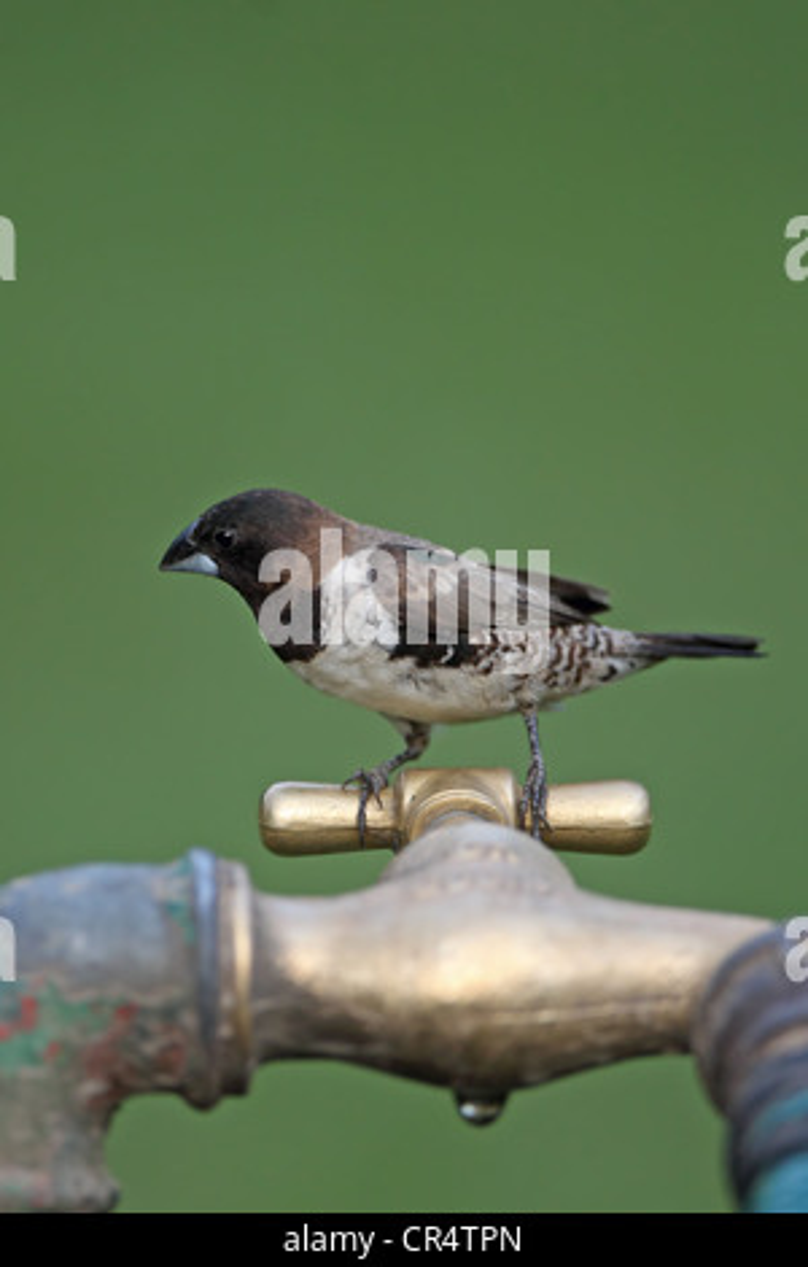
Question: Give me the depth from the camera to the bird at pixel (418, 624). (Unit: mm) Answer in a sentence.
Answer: The camera is separated from the bird at pixel (418, 624) by 387 mm.

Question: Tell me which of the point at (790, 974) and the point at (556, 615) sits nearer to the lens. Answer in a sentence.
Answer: Comparing how far the point at (790, 974) and the point at (556, 615) are from the camera, the nearer is the point at (790, 974).

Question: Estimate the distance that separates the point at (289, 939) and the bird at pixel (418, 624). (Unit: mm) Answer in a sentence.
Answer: The 3D distance between the point at (289, 939) and the bird at pixel (418, 624) comes to 137 mm.

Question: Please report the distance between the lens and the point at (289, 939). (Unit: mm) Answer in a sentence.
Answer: The point at (289, 939) has a depth from the camera of 255 mm.

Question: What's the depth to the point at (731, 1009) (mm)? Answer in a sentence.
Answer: From the lens, the point at (731, 1009) is about 251 mm away.

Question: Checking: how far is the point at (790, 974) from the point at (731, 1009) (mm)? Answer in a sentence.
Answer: The segment joining the point at (790, 974) and the point at (731, 1009) has a length of 7 mm.

